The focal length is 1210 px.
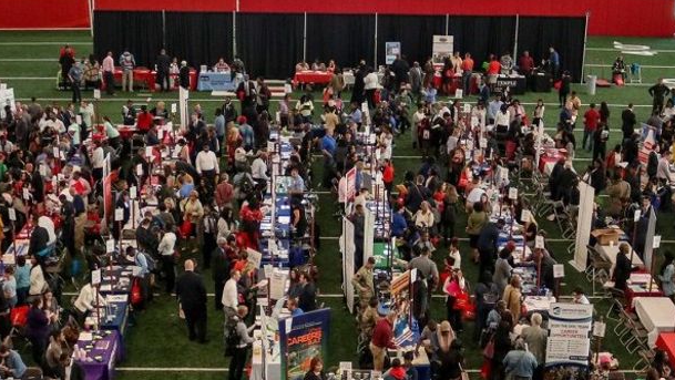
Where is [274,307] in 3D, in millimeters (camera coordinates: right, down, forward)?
(-1033, 1923, 19719)

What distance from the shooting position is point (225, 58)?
3937 cm

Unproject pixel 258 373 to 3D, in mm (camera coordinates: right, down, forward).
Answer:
(-1169, 2732, 17868)

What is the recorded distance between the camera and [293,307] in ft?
61.9

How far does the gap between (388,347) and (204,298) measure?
10.9ft

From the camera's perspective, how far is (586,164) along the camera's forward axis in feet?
101

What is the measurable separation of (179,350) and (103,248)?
13.2 feet

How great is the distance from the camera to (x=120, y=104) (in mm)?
36044

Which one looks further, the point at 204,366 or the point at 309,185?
the point at 309,185

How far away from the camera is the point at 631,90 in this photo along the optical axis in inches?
1524

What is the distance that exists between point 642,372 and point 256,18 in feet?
75.3

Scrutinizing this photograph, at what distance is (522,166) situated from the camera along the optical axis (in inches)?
1093

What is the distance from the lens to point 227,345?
18.7m

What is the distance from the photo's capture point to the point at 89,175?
85.1 ft

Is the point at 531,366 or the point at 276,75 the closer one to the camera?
the point at 531,366

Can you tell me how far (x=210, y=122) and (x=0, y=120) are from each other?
581cm

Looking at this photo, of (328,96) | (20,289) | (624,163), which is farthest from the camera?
(328,96)

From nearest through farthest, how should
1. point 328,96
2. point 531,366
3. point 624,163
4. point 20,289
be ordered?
1. point 531,366
2. point 20,289
3. point 624,163
4. point 328,96

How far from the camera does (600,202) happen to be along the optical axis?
84.8ft

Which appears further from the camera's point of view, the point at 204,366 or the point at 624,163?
the point at 624,163

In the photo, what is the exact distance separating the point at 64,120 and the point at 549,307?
594 inches

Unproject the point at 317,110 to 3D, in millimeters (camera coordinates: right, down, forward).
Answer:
(-582, -2315, 35422)

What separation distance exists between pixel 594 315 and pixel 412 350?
408 cm
